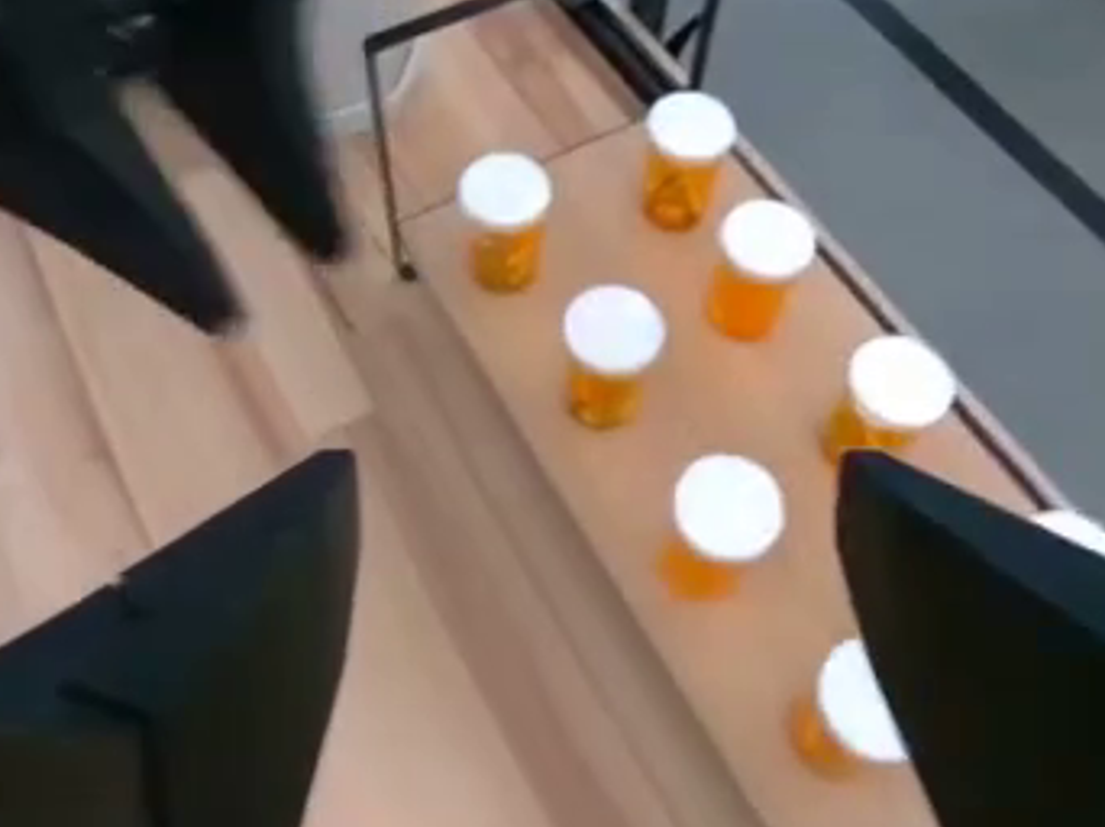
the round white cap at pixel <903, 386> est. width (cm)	4.7
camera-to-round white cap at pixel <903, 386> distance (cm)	46.2
